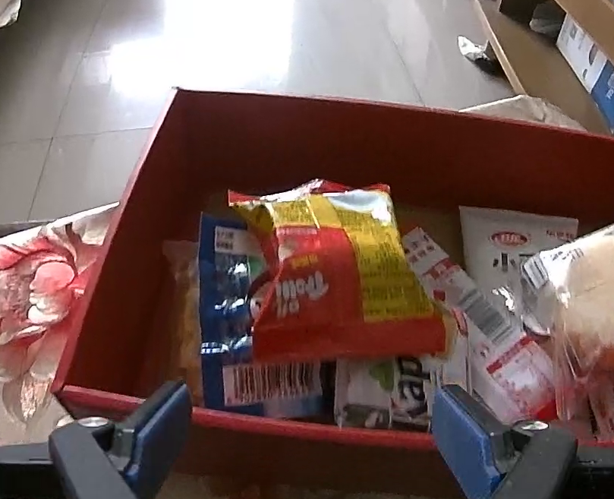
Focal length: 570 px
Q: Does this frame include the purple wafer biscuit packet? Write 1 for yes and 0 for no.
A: 0
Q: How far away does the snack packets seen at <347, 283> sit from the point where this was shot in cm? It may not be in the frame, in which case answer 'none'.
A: 20.4 cm
